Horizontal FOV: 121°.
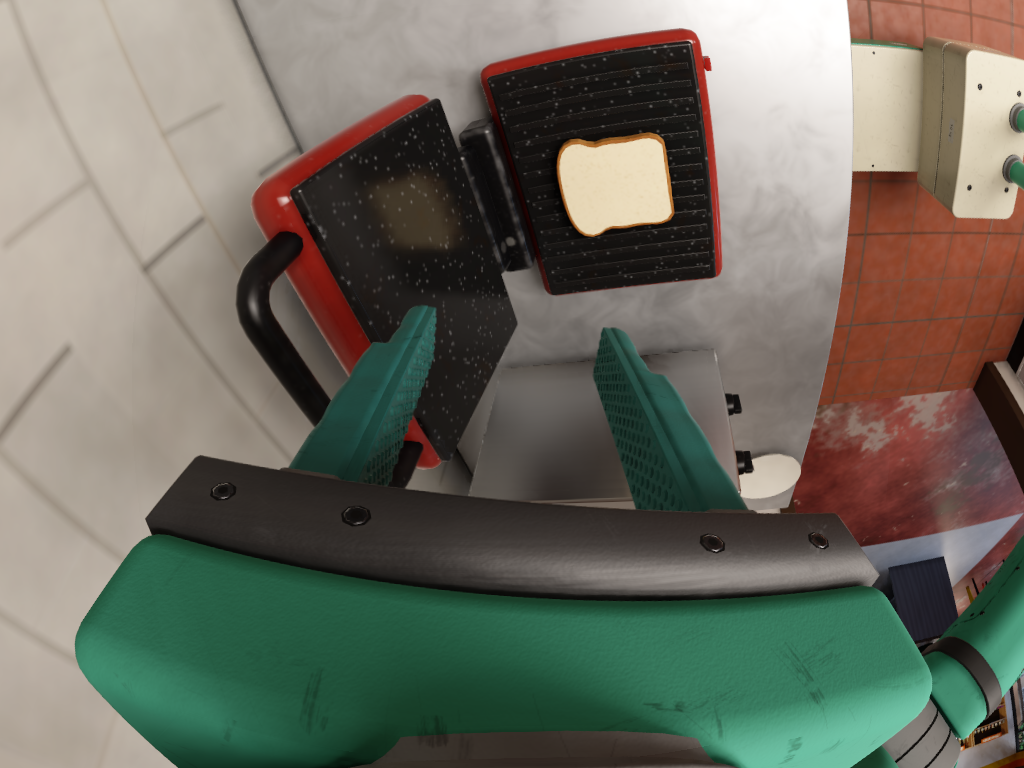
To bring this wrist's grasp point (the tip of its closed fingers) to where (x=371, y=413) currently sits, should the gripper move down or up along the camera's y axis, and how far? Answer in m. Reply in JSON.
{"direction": "down", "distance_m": 0.025}

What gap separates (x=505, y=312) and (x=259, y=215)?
1.008 feet

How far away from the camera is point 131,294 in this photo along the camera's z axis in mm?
323

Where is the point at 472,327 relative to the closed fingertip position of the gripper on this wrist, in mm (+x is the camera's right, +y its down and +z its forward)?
(-41, -37, 262)

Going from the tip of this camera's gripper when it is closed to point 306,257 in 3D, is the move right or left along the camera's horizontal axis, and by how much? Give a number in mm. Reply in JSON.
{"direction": "left", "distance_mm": 138}

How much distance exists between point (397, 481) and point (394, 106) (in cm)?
31.9

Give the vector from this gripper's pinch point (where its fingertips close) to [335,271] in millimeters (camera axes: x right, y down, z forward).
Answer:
(-121, -58, 97)

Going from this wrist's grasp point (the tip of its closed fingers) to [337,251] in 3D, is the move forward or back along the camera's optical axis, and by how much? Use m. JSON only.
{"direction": "forward", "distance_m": 0.092}

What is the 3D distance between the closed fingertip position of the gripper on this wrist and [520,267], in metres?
0.37

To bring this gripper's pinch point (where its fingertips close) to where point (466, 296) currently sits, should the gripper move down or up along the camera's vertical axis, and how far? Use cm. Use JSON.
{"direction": "up", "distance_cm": 6.6}

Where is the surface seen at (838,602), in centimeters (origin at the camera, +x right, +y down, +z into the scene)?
(5.3, 3.5, 6.0)

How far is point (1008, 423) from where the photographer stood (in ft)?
4.29

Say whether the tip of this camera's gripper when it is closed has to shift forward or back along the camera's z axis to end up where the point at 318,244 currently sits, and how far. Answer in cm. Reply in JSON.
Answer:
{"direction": "forward", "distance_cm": 8.4}

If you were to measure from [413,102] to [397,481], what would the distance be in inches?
13.02

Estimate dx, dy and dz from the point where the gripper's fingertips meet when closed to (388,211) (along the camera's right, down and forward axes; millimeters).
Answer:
(-96, -113, 136)

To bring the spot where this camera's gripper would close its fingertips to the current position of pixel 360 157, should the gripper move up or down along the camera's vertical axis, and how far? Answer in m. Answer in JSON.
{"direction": "up", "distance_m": 0.144}

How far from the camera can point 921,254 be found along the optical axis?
1.27 meters

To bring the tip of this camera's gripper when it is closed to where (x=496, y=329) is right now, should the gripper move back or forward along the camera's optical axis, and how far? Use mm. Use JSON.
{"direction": "forward", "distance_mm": 309}

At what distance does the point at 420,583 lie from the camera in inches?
2.47

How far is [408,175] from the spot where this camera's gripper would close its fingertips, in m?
0.23
